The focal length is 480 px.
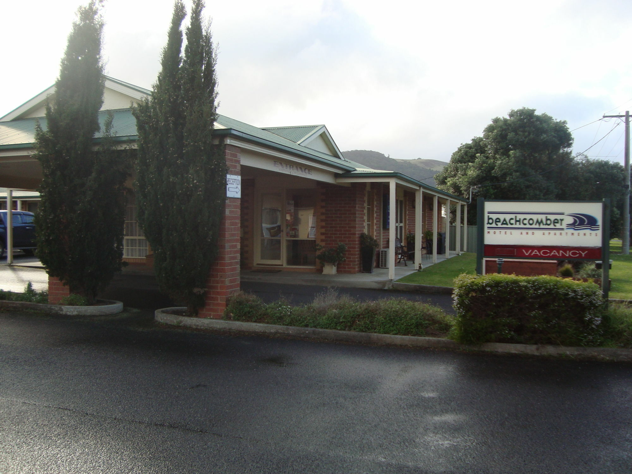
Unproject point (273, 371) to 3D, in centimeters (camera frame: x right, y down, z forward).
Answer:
(-49, 155, 559)

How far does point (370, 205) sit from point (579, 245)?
349 inches

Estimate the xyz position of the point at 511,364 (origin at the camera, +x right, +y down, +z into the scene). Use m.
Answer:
(2.38, 1.55, 5.88)

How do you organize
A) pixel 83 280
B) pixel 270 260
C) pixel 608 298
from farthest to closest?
pixel 270 260, pixel 83 280, pixel 608 298

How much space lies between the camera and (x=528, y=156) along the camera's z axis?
97.2 ft

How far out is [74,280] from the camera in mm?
8805

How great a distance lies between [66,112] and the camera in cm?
846

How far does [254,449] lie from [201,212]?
4529mm

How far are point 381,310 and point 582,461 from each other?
149 inches

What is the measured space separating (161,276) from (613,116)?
31566mm

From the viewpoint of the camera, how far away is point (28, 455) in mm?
3576

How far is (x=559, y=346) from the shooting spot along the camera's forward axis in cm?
616

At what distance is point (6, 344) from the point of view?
669 cm

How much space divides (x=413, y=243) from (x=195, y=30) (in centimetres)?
1451

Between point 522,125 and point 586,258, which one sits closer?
point 586,258

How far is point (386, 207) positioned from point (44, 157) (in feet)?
37.4

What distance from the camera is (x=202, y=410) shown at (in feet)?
14.6

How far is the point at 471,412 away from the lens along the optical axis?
4.45 m

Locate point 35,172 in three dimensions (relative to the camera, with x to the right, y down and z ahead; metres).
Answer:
(-7.37, -1.69, 12.70)

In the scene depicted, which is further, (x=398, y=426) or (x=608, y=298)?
(x=608, y=298)

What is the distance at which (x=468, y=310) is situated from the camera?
642 cm

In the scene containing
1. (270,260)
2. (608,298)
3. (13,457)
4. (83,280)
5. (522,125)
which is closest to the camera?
(13,457)

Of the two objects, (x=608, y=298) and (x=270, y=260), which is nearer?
(x=608, y=298)
